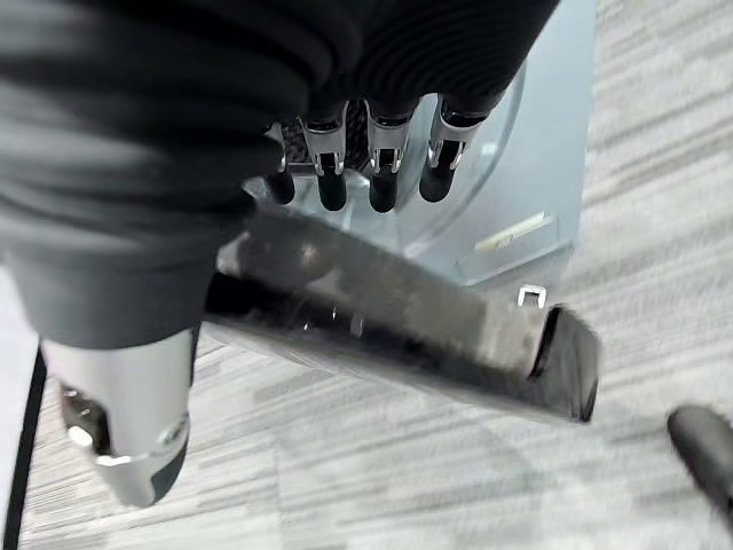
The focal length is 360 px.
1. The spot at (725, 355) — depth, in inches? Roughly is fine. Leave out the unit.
17
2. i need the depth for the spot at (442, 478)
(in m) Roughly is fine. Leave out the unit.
0.54
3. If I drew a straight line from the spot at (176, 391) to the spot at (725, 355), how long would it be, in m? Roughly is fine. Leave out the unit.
0.62
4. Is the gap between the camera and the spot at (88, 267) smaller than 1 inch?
no
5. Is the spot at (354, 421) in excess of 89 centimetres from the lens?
no
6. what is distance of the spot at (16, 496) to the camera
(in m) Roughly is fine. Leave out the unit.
1.04
